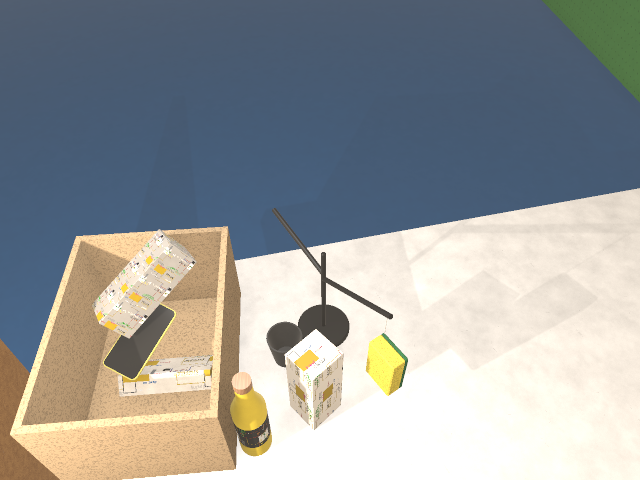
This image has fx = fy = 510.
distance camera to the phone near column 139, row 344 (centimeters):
96
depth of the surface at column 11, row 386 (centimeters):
129
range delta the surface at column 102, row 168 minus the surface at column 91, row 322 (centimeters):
169
